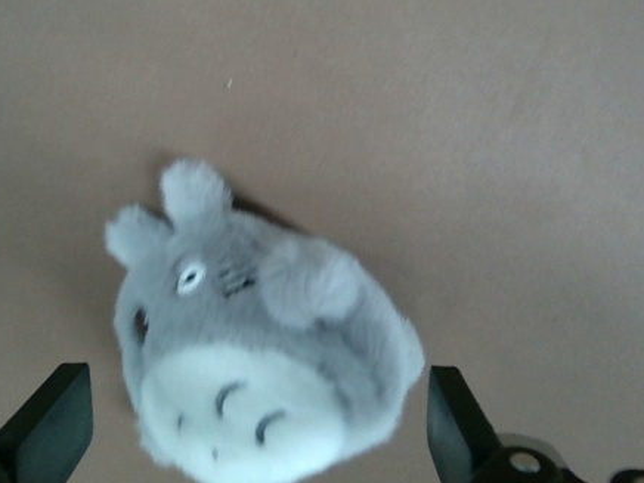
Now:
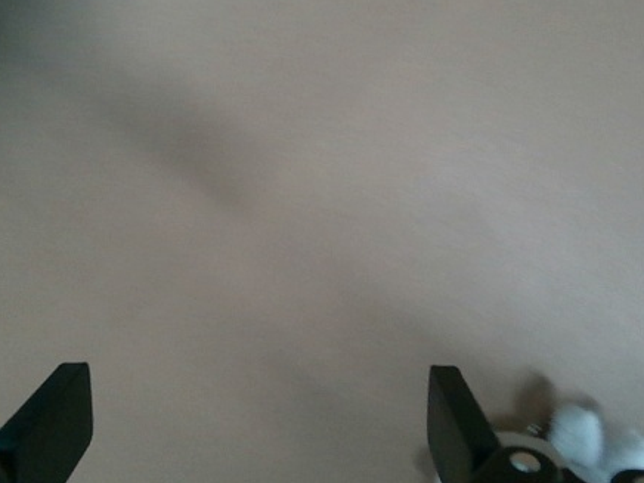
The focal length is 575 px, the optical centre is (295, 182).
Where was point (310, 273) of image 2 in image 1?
out of view
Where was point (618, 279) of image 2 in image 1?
out of view
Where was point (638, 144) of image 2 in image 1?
out of view
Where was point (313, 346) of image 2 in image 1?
[43, 65]
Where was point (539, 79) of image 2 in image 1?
out of view
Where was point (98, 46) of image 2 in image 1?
out of view
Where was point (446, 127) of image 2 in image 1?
out of view
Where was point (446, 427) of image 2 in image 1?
on the gripper
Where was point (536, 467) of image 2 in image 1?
on the gripper
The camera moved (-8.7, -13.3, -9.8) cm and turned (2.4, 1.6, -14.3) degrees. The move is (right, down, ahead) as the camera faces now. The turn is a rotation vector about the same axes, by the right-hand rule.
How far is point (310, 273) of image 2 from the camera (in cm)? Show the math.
Same point in image 1: out of view, so can't triangulate
Depth: about 27.9 cm
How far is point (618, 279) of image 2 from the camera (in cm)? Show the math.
Same point in image 1: out of view, so can't triangulate
Depth: about 29.1 cm
